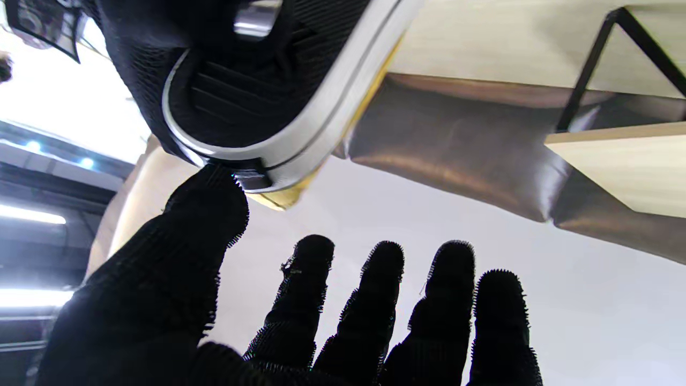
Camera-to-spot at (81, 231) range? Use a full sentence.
The camera is separated from the spot at (81, 231) by 3.14 m.
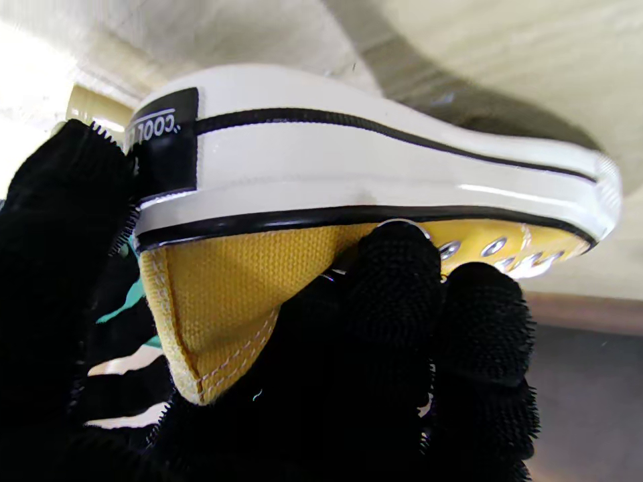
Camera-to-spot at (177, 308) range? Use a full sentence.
The camera is separated from the spot at (177, 308) by 0.08 m.
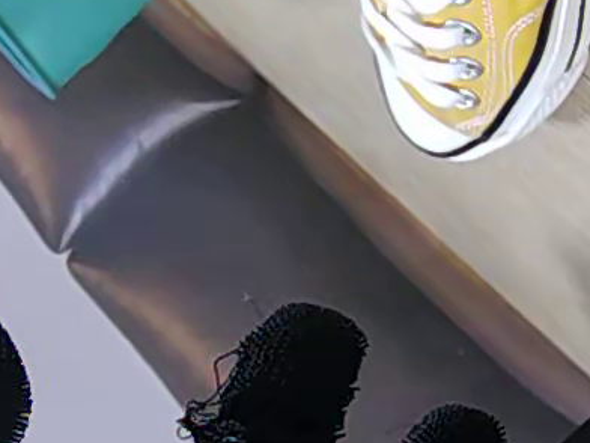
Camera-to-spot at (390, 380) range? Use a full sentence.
The camera is separated from the spot at (390, 380) by 0.58 m.
